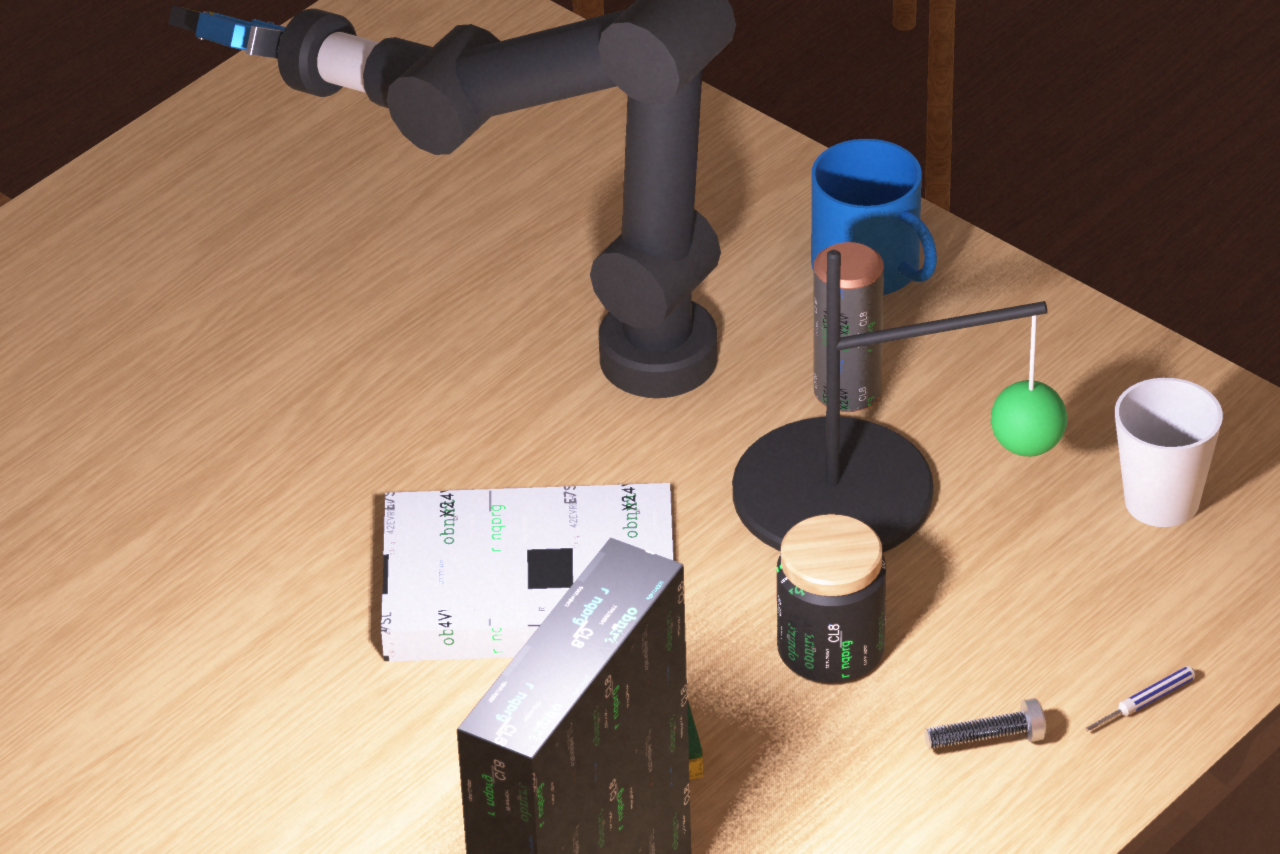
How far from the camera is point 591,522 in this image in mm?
3275

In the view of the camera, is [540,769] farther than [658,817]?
No

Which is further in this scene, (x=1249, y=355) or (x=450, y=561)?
(x=1249, y=355)

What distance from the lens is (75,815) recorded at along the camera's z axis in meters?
3.113

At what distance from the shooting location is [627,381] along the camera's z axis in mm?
3415

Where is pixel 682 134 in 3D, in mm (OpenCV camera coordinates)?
(32, -217, 3263)

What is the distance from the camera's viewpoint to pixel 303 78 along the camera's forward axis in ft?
11.222

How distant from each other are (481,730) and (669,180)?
0.673 metres

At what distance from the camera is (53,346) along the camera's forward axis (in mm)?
3487

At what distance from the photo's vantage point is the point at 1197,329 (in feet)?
15.828

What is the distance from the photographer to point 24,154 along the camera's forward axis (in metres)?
5.105

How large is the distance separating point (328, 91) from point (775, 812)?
2.360 feet

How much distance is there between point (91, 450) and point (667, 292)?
1.519 ft

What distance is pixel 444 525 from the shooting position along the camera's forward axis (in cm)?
327.7

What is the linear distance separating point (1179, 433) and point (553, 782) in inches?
29.31

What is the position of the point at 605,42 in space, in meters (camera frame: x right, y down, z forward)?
(-0.025, -0.281, 3.211)

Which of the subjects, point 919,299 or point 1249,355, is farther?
point 1249,355
